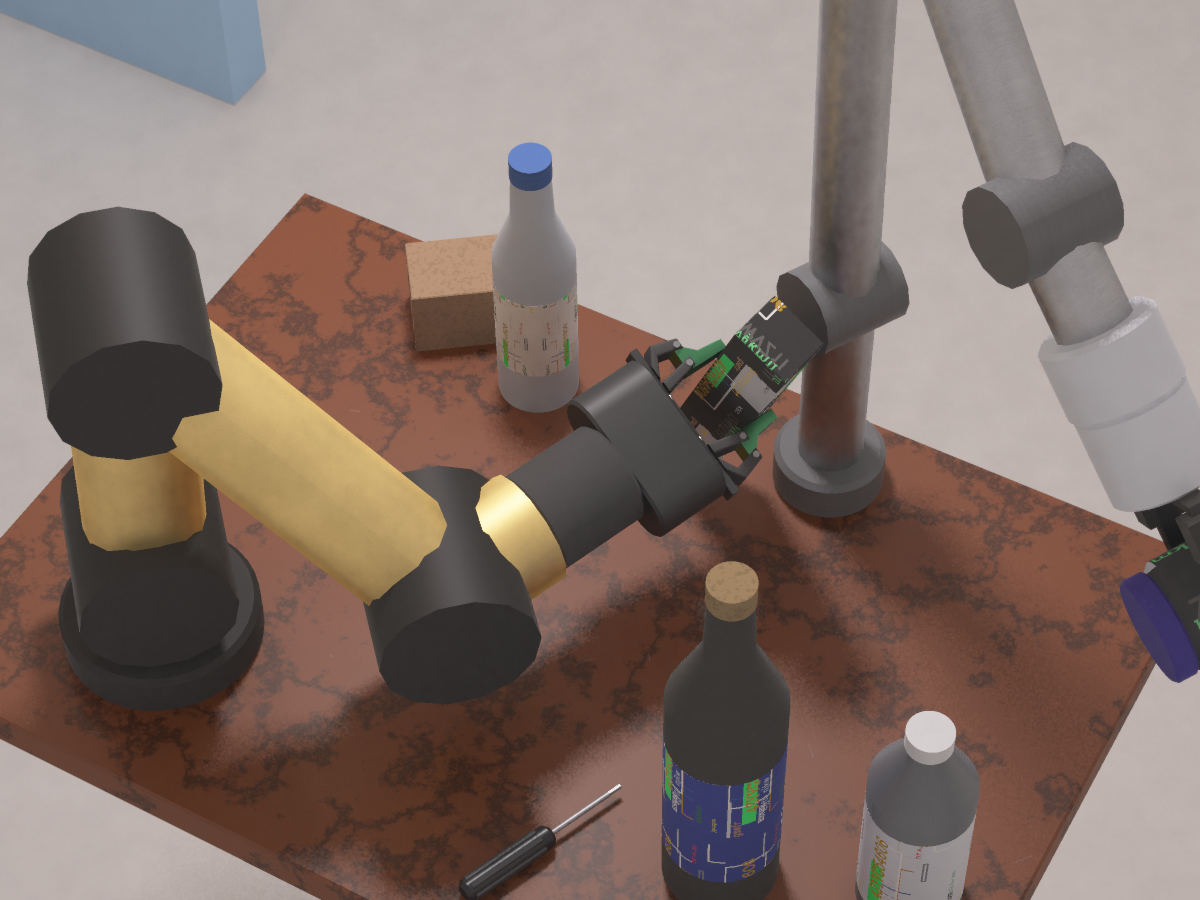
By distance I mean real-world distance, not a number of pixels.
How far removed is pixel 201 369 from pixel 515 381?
41.8 cm

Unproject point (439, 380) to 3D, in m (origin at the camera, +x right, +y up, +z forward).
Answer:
(-0.119, 0.052, 2.102)

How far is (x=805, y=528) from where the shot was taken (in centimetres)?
200.8

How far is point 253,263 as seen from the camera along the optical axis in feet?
7.156

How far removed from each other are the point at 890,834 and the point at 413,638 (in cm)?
31.9

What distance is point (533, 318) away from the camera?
2.002m

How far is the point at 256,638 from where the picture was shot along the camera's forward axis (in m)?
1.929

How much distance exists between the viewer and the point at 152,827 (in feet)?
9.666

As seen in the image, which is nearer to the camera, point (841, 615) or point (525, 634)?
point (525, 634)

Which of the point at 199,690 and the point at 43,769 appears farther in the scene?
the point at 43,769

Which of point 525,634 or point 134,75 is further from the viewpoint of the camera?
point 134,75

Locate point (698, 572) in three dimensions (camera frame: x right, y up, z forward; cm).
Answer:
(6.9, -8.6, 198.4)

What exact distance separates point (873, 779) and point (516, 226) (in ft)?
1.589

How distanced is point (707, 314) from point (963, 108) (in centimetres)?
184.5

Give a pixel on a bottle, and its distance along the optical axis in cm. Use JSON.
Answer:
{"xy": [535, 290], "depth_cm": 198.0}

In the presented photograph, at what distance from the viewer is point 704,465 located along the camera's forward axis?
72.97 inches

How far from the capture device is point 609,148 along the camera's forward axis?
11.786 feet

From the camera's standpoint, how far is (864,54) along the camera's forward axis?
1.704 meters
